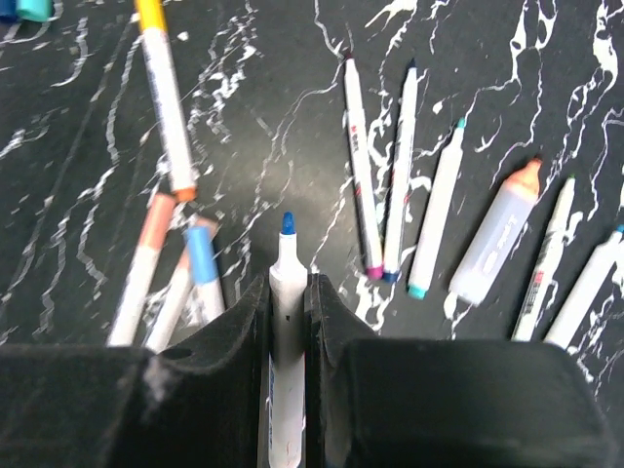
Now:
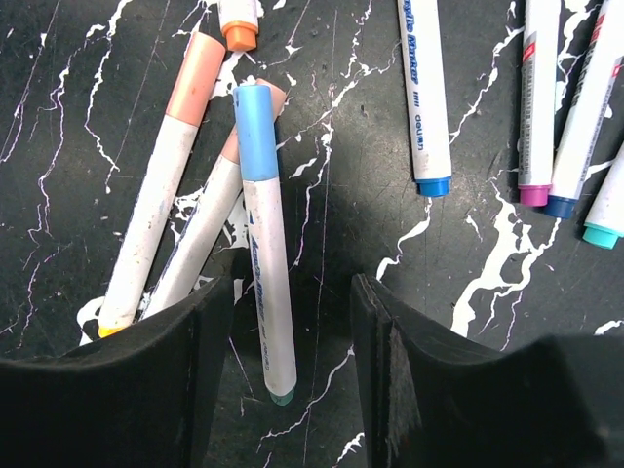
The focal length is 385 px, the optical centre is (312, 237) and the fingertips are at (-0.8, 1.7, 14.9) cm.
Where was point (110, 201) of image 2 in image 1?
[98, 304]
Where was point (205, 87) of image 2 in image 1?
[163, 226]
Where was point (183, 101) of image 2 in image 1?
[151, 237]
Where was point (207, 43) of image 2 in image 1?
[163, 202]
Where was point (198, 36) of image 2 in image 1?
[158, 197]
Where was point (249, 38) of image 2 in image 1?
[190, 194]
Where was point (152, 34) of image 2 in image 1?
[125, 194]
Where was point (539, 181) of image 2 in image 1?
[375, 264]
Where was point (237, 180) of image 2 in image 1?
[189, 281]
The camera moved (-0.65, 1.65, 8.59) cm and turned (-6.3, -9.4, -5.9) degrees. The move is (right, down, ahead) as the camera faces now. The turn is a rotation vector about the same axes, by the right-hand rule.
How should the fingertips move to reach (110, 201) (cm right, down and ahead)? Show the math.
In image 1: (98, 304)
Lens distortion: small
Corrected for the turn = (98, 304) rotated by (6.3, 9.4, 5.9) degrees = (173, 240)
Shift in x = 173 - 110 = 63 px
Pixels from centre = 173 - 312 = -139 px
Depth = (focal length × move right - pixels from centre × move ahead) / shift = (385 × (-0.65) - (-139) × 8.59) / 63 = (-250.25 - (-1194.01)) / 63 = 943.76 / 63 = 15.0 cm
Right of the camera = (x - centre x) × depth / focal length = (110 - 312) × 15.0 / 385 = -7.9 cm
Down from the camera = (y - centre y) × depth / focal length = (201 - 237) × 15.0 / 385 = -1.4 cm
From the fingertips = (right, down, depth) - fingertips = (-7.9, -1.4, 15.0) - (-0.8, 1.7, 14.9) = (-7.1, -3.1, 0.1) cm
Between the fingers? no
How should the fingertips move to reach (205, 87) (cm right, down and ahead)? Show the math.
In image 1: (163, 226)
Lens distortion: small
Corrected for the turn = (163, 226) rotated by (6.3, 9.4, 5.9) degrees = (235, 173)
Shift in y = 173 - 87 = 86 px
Pixels from centre = 173 - 237 = -64 px
Depth = (focal length × move down - pixels from centre × move ahead) / shift = (385 × 1.65 - (-64) × 8.59) / 86 = (635.25 - (-549.76)) / 86 = 1185.01 / 86 = 13.8 cm
Right of the camera = (x - centre x) × depth / focal length = (205 - 312) × 13.8 / 385 = -3.8 cm
Down from the camera = (y - centre y) × depth / focal length = (87 - 237) × 13.8 / 385 = -5.4 cm
From the fingertips = (right, down, depth) - fingertips = (-3.8, -5.4, 13.8) - (-0.8, 1.7, 14.9) = (-3.0, -7.1, -1.1) cm
Between the fingers? no
